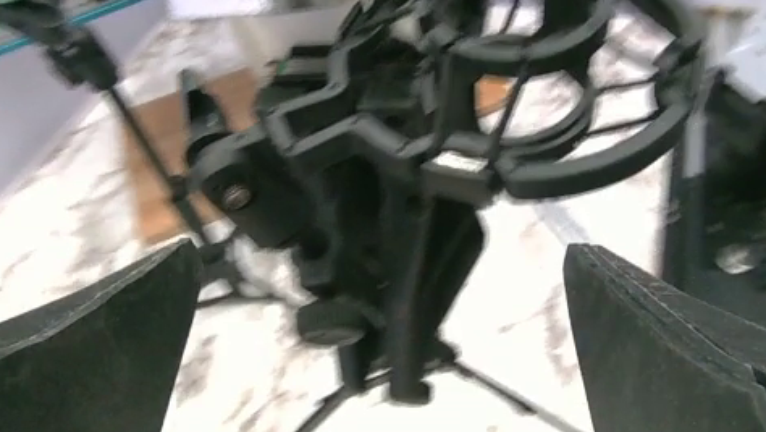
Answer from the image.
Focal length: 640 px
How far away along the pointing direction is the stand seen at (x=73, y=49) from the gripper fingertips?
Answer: 211 mm
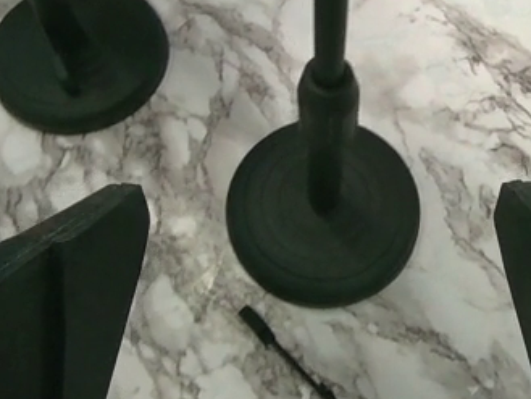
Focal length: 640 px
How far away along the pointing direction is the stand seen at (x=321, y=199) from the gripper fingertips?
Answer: 99 mm
